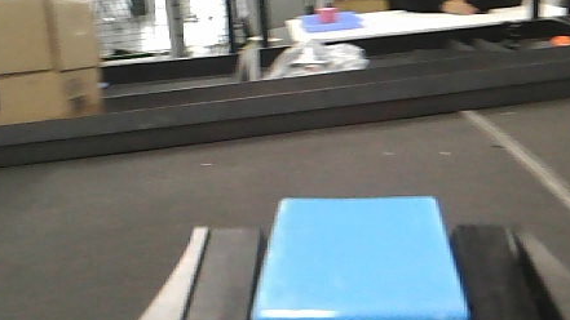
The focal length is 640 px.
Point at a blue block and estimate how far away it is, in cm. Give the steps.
Location: (359, 311)
Opposite edges: (252, 314), (467, 314)
Size in pixels = 467 − 252 = 215 px
Physical size ≈ 2.7 cm
Depth = focal length × physical size ÷ size in pixels = 640 × 2.7 ÷ 215 = 8.0 cm
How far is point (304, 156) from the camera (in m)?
1.05
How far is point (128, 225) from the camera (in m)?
0.87
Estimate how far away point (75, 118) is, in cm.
107.1
